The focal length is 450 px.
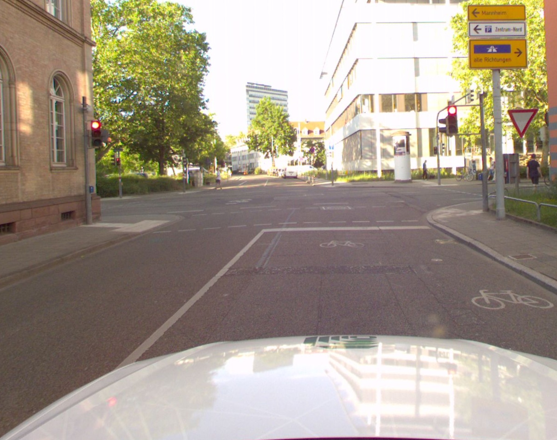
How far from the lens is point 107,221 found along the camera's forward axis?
15.8 metres

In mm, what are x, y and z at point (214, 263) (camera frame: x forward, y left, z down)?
(7908, 1005, 681)

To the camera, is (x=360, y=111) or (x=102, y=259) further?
(x=360, y=111)

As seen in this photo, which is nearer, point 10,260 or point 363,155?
point 10,260

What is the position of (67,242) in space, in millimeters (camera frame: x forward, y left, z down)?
(11168, 4731, 442)

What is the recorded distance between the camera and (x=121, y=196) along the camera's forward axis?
34106 millimetres

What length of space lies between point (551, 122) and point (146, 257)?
14984mm

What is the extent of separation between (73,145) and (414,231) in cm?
1067

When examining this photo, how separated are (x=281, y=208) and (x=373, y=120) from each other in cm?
3145

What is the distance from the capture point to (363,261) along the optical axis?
7.40m

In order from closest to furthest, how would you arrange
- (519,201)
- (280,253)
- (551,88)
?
(280,253) < (519,201) < (551,88)

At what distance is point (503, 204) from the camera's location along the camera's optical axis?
11.9 metres

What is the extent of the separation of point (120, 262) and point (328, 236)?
4209 millimetres

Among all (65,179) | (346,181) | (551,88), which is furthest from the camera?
(346,181)

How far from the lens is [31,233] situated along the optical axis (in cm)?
1216

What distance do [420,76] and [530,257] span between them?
4237cm

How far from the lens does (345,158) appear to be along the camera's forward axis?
60301 millimetres

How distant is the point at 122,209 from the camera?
21886mm

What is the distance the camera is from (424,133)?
149 ft

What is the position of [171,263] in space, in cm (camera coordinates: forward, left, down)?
(833, 181, 72)

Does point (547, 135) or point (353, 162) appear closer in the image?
point (547, 135)

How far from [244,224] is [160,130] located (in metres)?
32.5

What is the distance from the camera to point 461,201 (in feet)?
56.5
